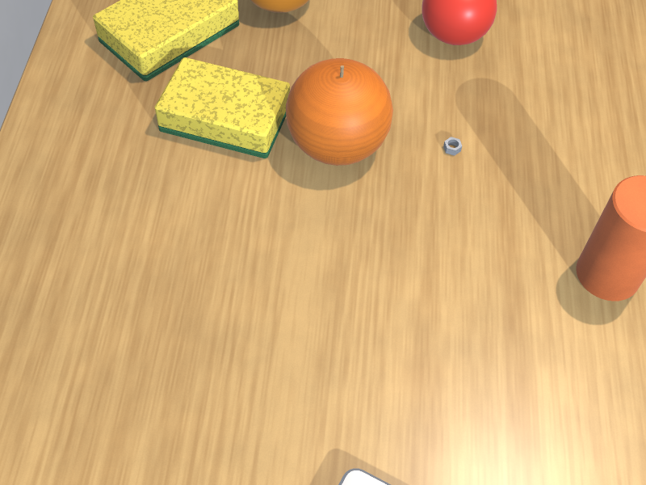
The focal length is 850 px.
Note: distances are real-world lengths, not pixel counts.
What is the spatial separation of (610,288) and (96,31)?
0.48 m

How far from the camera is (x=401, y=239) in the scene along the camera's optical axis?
64.4cm

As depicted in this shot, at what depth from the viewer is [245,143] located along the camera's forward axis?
0.68 metres

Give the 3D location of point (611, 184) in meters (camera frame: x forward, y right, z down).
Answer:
(0.680, 0.231, -0.046)

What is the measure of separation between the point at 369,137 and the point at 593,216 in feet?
0.61

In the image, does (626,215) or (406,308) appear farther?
(406,308)

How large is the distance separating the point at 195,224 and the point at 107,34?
202mm

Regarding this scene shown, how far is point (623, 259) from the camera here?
1.889 ft

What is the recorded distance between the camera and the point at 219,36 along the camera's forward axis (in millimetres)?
758

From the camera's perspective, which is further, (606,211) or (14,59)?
(14,59)

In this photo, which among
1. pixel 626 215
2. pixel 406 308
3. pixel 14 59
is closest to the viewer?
pixel 626 215

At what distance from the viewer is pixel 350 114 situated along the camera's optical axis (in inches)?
24.55

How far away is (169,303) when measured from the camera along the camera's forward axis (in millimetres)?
608

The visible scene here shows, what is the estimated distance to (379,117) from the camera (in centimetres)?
63.6

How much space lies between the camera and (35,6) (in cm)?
108.1

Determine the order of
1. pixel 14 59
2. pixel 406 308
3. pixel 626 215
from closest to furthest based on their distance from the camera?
pixel 626 215
pixel 406 308
pixel 14 59

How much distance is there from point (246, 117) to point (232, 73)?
0.161 ft

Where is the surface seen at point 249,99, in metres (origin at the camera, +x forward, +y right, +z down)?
(0.680, -0.059, -0.115)

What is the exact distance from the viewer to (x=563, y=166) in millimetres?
689

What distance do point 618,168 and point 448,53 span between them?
0.18m

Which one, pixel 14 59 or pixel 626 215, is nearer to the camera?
pixel 626 215

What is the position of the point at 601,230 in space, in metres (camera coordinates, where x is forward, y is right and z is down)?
(0.579, 0.190, -0.008)

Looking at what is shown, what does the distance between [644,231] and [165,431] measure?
33.6 centimetres
